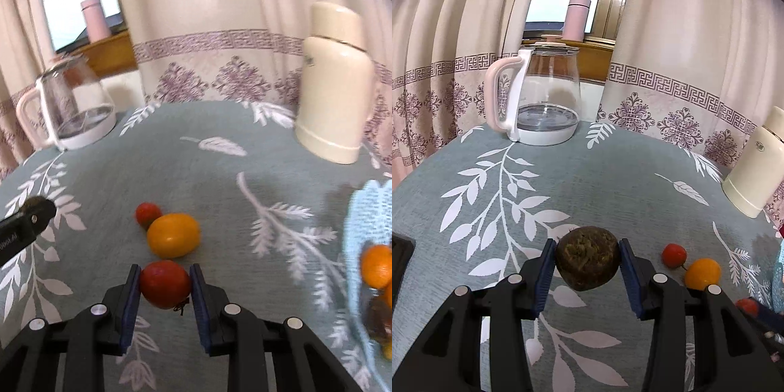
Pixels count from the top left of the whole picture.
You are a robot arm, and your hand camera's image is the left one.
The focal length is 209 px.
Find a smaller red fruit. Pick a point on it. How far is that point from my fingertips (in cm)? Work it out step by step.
Where the fingertips would meet: pixel (166, 274), depth: about 12.9 cm
Smaller red fruit: pixel (148, 212), depth: about 20.1 cm
Ahead = object depth - fingertip depth = 20.1 - 12.9 = 7.2 cm
Right of the fingertips: about -1.8 cm
Down from the fingertips: about -4.0 cm
Distance = sqrt(ahead^2 + right^2 + down^2) = sqrt(7.2^2 + (-1.8)^2 + (-4.0)^2) = 8.4 cm
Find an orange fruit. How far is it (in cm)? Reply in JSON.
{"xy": [173, 234], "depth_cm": 16.9}
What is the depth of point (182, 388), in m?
0.108
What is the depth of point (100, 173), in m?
0.300
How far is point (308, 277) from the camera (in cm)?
14.0
